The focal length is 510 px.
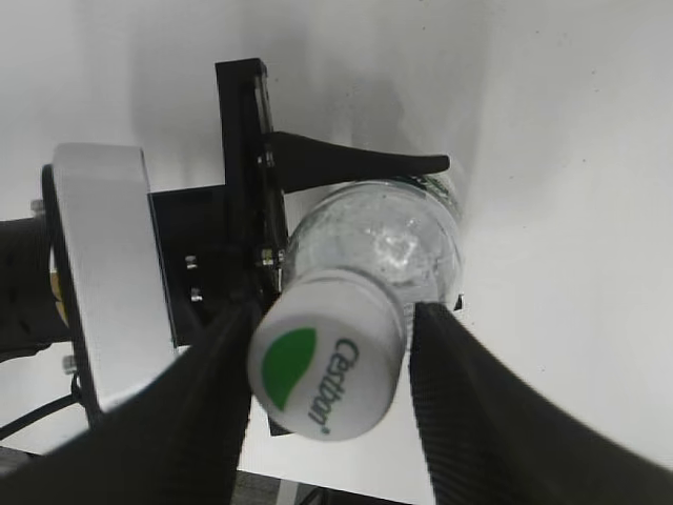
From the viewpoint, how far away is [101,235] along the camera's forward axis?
134 mm

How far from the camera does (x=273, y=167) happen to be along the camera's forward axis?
212mm

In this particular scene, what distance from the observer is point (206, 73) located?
11.99 inches

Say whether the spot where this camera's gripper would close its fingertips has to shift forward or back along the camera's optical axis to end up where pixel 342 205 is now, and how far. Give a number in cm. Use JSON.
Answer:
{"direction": "forward", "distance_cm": 5.5}

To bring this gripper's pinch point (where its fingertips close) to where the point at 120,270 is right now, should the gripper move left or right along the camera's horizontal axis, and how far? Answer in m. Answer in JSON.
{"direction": "left", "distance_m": 0.056}

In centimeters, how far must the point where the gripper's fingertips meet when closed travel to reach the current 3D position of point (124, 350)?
6.0

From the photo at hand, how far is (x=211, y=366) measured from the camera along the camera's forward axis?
0.089 m

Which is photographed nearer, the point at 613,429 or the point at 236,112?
the point at 236,112

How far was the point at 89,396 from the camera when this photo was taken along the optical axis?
141 millimetres

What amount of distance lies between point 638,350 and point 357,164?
18.0 cm

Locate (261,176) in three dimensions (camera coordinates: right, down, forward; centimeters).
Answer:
(-3.2, -2.4, 21.4)

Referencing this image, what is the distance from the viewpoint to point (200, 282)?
194 millimetres

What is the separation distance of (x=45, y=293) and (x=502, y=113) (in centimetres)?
21.3

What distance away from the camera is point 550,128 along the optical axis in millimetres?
243

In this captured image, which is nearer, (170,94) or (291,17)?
(291,17)

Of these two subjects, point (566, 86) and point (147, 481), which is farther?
point (566, 86)

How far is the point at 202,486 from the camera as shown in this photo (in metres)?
0.079

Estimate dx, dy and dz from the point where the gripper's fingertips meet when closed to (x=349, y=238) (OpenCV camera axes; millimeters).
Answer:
(4, -24, 41)

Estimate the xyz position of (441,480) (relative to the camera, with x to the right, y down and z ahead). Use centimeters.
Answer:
(1.9, 4.6, 9.8)

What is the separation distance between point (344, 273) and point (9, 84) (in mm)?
325

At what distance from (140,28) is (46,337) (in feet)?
0.607

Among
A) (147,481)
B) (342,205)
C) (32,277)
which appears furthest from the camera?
(32,277)

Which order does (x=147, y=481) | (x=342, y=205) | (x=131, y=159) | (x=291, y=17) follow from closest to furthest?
1. (x=147, y=481)
2. (x=131, y=159)
3. (x=342, y=205)
4. (x=291, y=17)

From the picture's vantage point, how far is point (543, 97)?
9.44 inches

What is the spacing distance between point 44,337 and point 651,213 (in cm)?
27.5

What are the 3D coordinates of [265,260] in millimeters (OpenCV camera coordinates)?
(-30, 11, 206)

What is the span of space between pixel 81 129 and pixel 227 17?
0.130m
